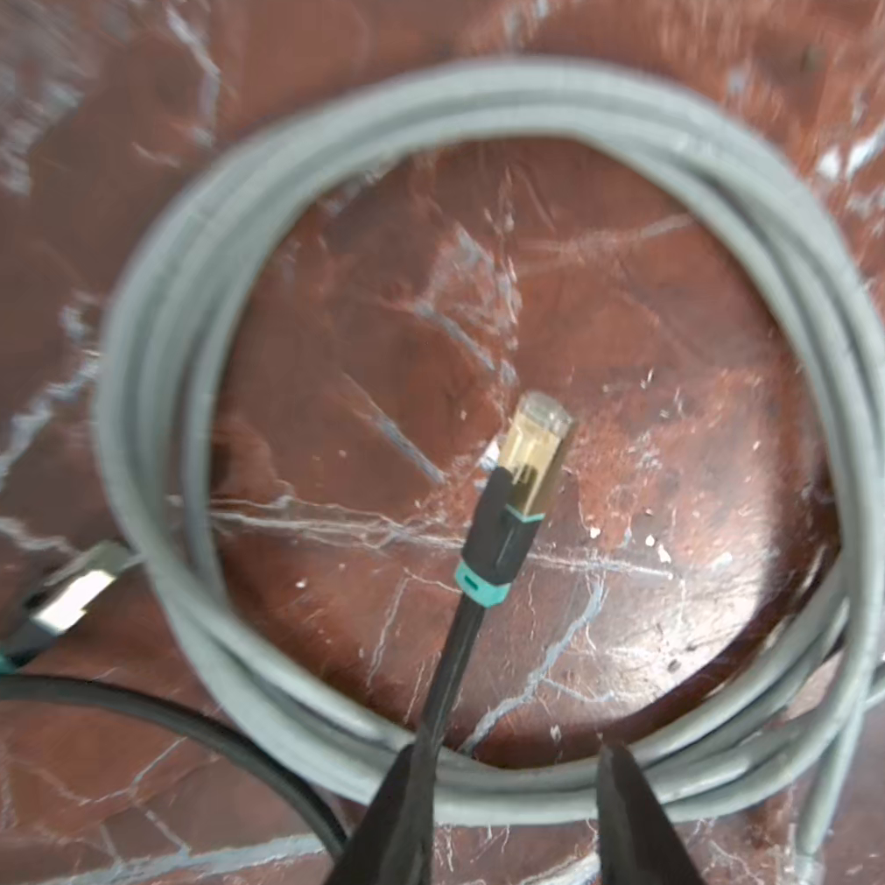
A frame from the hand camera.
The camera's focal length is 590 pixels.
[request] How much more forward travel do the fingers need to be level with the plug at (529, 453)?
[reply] 0.043m.
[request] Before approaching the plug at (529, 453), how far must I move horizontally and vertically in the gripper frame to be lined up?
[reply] 0.004m to the right and 0.033m up.
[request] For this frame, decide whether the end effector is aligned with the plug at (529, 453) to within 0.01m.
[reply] No.
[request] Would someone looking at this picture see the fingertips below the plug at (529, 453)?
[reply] Yes.
